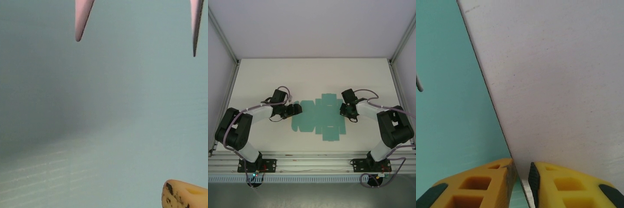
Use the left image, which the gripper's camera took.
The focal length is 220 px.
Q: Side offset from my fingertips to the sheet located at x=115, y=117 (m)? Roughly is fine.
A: 0.02 m right.
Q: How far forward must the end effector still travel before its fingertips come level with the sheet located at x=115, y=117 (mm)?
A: About 43 mm along the axis.
